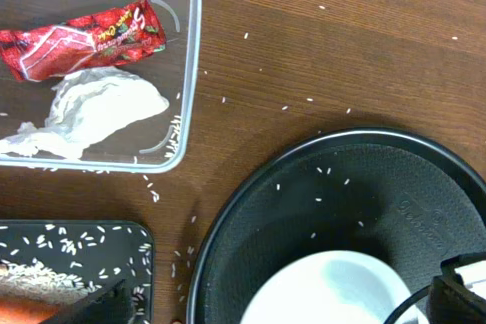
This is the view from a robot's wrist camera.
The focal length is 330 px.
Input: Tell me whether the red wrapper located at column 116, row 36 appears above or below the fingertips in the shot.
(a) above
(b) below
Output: (a)
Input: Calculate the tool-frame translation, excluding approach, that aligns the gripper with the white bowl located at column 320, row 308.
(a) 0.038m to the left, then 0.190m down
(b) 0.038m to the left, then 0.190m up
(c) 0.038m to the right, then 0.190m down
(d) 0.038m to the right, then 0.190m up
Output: (c)
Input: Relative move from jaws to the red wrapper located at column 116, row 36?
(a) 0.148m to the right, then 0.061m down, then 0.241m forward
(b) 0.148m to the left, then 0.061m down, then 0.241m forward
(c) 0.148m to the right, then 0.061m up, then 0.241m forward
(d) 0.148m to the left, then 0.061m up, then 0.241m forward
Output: (d)
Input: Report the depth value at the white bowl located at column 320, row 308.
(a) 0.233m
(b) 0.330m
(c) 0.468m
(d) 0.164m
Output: (b)
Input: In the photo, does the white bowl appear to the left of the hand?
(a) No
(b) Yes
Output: (a)
